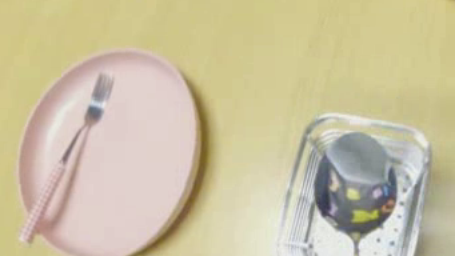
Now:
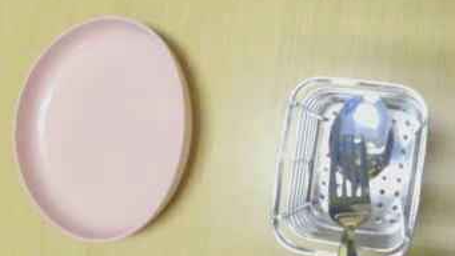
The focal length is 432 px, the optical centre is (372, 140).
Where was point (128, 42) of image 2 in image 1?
[148, 74]
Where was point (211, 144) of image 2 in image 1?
[215, 181]
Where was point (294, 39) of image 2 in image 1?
[306, 91]
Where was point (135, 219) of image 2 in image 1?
[129, 243]
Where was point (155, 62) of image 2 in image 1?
[172, 96]
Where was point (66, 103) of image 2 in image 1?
[77, 125]
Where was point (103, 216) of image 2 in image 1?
[96, 238]
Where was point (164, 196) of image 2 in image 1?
[163, 225]
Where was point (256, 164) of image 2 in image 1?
[257, 205]
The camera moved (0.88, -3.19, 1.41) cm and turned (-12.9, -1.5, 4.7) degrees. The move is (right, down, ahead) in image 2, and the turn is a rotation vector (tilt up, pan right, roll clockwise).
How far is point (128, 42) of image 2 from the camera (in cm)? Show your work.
In image 1: (148, 74)
Lens distortion: too large to triangulate
Depth ≈ 33.5 cm
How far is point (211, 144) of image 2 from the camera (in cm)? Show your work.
In image 1: (215, 181)
Lens distortion: too large to triangulate
Depth ≈ 33.6 cm
